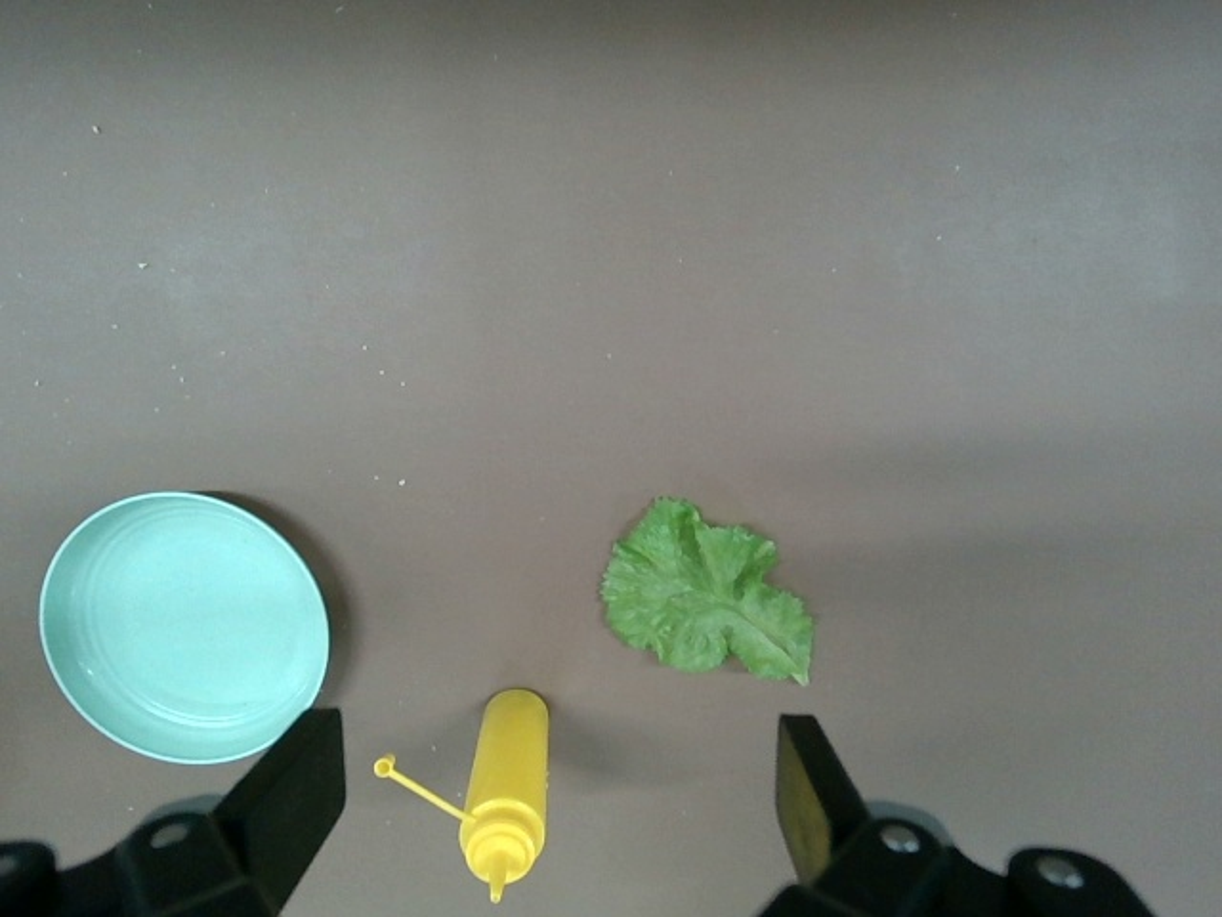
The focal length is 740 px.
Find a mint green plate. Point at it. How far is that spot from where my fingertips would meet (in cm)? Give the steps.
Where the fingertips would meet: at (567, 730), depth ~ 16.4 cm
Mint green plate: at (180, 616), depth ~ 52.7 cm
Forward = object depth - fingertip depth = 52.7 - 16.4 = 36.3 cm
Right of the fingertips ~ -30.3 cm
Down from the fingertips ~ 5.1 cm
Distance = sqrt(forward**2 + right**2 + down**2) = sqrt(36.3**2 + (-30.3)**2 + 5.1**2) = 47.6 cm
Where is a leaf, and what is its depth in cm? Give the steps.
Location: (690, 600)
Edges: (614, 555), (811, 643)
Span in the image = sqrt((811 - 614)**2 + (643 - 555)**2) = 216 px
True span ~ 15.7 cm
Depth = focal length * true span / span in the image = 740 * 15.7 / 216 = 53.8 cm
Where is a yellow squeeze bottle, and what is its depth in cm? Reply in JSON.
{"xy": [503, 830], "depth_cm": 40.0}
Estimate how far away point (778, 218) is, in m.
0.491
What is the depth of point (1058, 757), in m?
0.557
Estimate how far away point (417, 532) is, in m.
0.524
